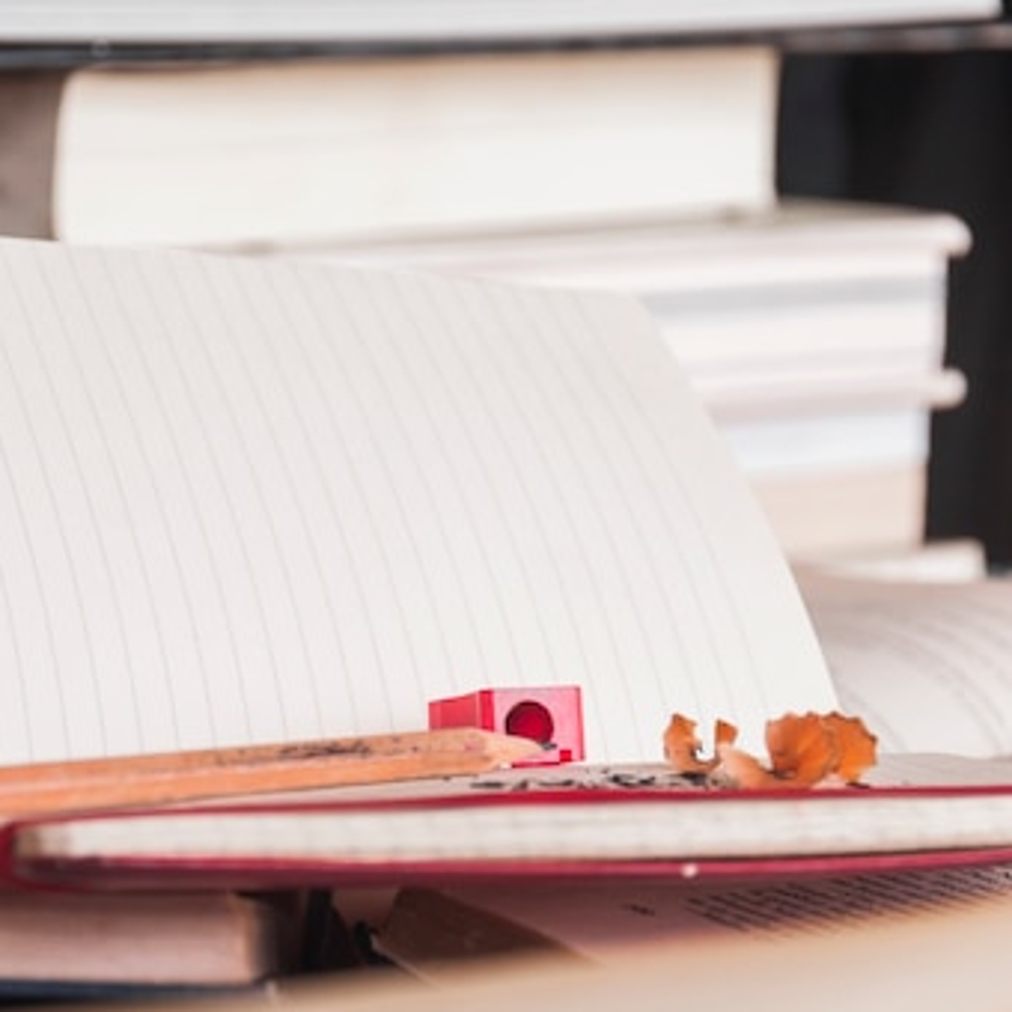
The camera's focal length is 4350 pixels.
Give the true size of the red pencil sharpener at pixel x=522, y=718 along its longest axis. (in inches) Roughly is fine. 1 in
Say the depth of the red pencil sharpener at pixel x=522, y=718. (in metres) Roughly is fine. 0.65 m
